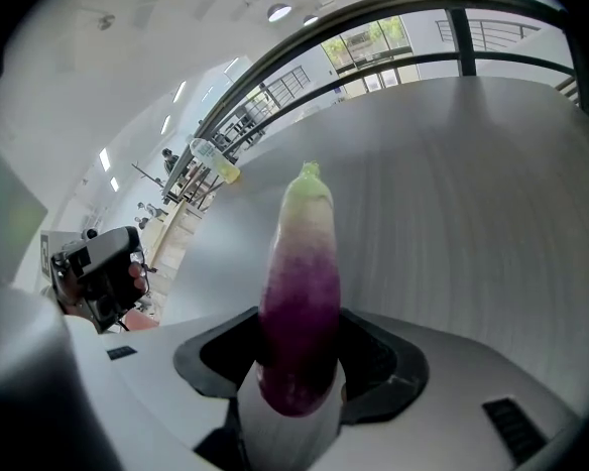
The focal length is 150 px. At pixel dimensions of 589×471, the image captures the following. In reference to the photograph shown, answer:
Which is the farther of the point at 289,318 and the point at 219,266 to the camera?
the point at 219,266

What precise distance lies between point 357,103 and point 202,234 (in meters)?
0.58

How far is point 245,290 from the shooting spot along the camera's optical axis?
0.21 metres

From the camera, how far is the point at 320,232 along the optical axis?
0.08 meters

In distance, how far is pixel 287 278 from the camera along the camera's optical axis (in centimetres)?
7.2

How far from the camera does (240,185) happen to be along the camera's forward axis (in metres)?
0.44

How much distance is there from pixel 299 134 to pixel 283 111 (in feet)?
1.08

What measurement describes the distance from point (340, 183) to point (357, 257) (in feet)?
0.38

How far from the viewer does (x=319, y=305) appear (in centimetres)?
7.1

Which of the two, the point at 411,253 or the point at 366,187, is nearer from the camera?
the point at 411,253

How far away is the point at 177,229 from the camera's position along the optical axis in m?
1.45

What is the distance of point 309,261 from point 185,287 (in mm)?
429

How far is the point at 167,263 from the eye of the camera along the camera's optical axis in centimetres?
143.3

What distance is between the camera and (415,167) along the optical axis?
0.14 m

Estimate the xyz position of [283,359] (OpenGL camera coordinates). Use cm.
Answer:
(-0.6, -6.4, -6.6)

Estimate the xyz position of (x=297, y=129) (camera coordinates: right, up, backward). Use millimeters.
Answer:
(6, 327, -411)

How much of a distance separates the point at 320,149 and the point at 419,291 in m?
0.29

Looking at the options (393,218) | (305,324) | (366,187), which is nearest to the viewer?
(305,324)

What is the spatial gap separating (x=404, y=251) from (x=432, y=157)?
13.4 cm

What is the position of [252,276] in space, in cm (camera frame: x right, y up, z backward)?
(-6.2, -6.1, -21.7)

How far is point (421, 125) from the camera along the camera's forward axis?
0.16 m

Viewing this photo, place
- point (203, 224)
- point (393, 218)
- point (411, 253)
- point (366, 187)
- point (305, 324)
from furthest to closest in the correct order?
1. point (203, 224)
2. point (366, 187)
3. point (393, 218)
4. point (411, 253)
5. point (305, 324)

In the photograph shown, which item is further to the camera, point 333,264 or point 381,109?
point 381,109
